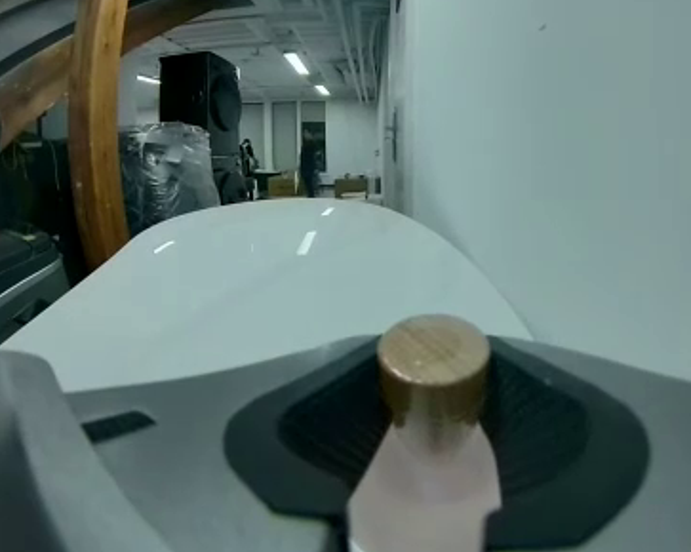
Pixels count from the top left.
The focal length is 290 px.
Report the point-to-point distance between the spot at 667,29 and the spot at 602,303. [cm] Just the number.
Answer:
16.2
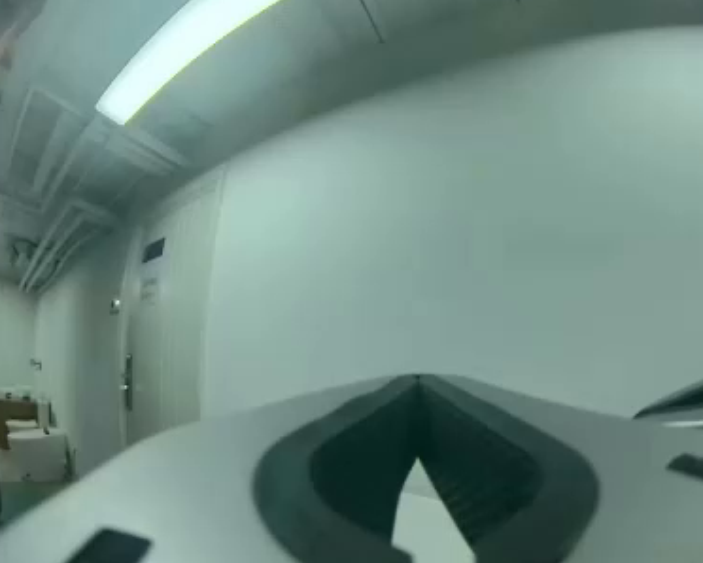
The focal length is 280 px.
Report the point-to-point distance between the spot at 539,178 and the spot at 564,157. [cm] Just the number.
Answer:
7.7
